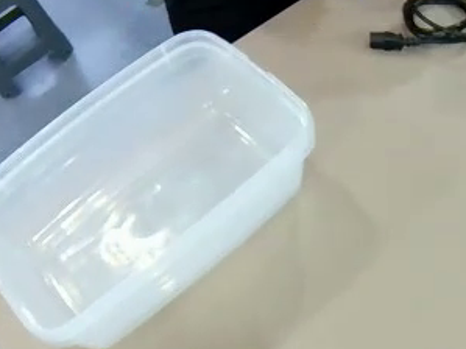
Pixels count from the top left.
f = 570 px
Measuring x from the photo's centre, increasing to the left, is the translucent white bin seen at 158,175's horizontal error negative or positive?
positive
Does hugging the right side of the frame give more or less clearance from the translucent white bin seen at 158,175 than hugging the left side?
more
